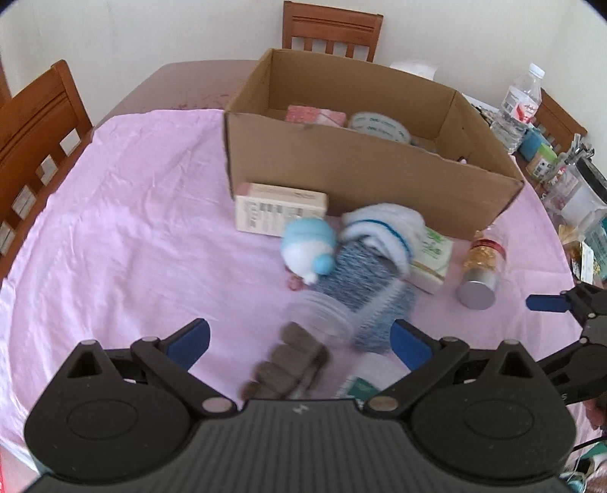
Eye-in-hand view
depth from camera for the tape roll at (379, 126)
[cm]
About 35.9 cm.
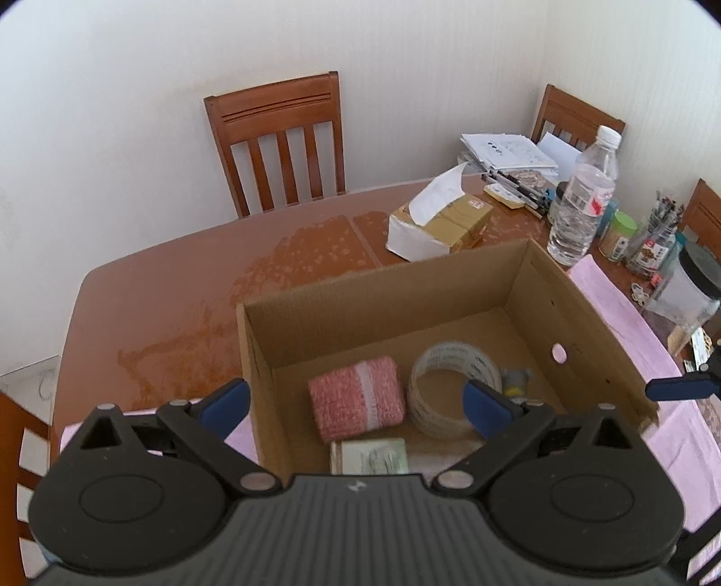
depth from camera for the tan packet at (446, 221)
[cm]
About 40.6 cm.
